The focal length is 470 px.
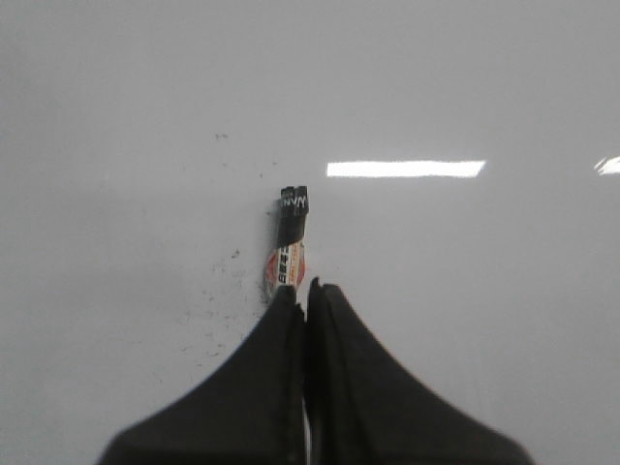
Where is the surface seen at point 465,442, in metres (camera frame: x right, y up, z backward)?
(0.020, -0.029, -0.060)

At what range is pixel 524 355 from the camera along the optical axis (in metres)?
0.376

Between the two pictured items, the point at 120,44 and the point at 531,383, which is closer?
the point at 120,44

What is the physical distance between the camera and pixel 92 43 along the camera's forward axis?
1.151 feet

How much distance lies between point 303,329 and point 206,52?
0.958 ft

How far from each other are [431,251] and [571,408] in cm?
16.9

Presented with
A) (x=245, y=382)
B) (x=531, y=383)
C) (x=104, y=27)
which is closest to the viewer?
(x=245, y=382)

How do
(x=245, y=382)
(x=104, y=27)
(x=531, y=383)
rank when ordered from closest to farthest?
(x=245, y=382), (x=104, y=27), (x=531, y=383)

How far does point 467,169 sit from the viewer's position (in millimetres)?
364

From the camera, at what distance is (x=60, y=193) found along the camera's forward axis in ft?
1.174

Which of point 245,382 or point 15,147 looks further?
point 15,147

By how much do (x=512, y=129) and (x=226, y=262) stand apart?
0.241 metres

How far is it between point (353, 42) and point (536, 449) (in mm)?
349

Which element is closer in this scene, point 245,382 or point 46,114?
point 245,382

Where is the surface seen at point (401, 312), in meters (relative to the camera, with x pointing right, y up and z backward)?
(0.071, -0.079, -0.372)

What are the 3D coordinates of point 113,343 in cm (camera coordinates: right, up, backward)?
(-15.1, -10.2, -36.7)

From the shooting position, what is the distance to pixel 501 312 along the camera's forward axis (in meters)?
0.374

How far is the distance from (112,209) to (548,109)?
1.108ft

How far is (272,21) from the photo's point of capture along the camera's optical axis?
1.157ft

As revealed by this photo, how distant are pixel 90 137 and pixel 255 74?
0.131 meters

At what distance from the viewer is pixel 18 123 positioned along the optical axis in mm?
354

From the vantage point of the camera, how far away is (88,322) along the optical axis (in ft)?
1.200

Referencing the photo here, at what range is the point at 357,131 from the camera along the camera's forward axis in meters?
0.360
